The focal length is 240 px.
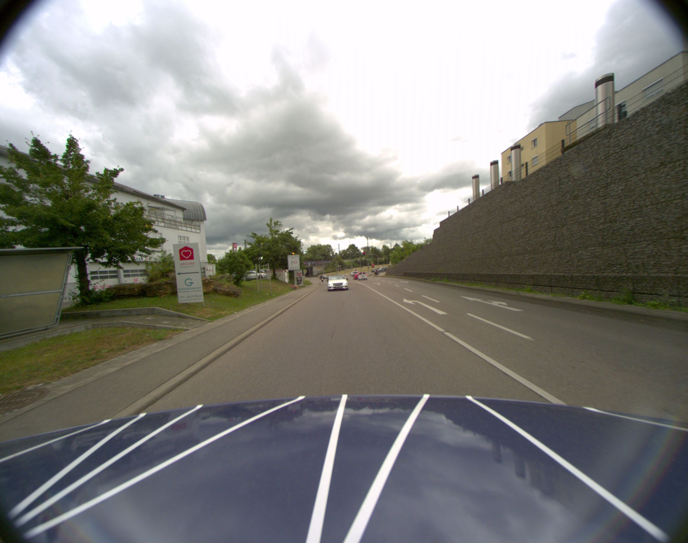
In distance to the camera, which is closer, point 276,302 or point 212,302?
point 212,302

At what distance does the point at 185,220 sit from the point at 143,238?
123 feet

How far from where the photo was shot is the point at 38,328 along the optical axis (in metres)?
6.51

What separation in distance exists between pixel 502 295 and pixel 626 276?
15.5 ft

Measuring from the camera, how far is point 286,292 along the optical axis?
74.1 ft

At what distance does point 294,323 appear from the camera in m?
8.36

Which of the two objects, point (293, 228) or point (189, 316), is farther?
point (293, 228)

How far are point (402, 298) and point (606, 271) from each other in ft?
27.9

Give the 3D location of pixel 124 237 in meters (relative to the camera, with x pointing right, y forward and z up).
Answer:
(-9.94, 10.89, 1.64)

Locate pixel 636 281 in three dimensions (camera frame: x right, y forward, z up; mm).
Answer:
(8192, 6801, -199)

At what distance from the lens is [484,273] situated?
15.9 metres

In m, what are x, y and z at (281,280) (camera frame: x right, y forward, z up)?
(-8.55, 32.41, -0.83)

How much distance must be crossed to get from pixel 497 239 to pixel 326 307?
11.2 metres

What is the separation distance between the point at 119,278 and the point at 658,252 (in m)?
39.3

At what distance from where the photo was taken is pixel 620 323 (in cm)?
626

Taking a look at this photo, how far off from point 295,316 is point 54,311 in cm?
688

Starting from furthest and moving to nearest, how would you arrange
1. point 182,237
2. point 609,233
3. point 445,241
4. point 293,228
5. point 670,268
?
point 182,237 > point 293,228 > point 445,241 > point 609,233 > point 670,268

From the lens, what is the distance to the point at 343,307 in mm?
11595

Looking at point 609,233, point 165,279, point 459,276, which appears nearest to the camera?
point 609,233

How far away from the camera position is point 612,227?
7.75 m

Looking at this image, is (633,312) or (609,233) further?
(609,233)

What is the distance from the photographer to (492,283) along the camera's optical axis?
47.6ft

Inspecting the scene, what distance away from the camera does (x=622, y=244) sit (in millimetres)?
7427
